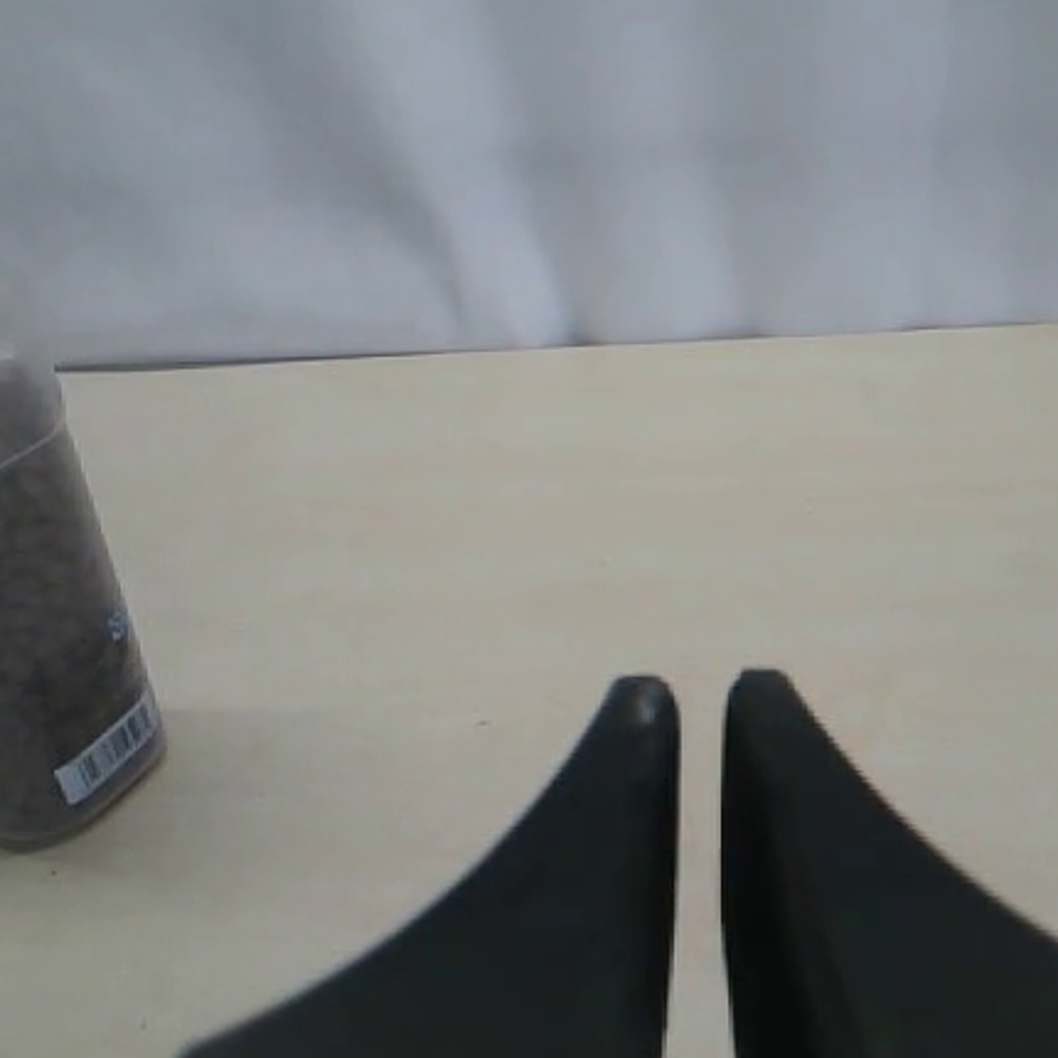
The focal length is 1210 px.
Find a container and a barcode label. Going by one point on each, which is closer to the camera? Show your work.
Container: at (13, 687), depth ≈ 36.6 cm
Barcode label: at (129, 736), depth ≈ 40.6 cm
Depths: 36.6 < 40.6
Answer: container
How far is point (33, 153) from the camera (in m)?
0.648
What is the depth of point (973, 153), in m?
0.607
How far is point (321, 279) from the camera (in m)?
0.678
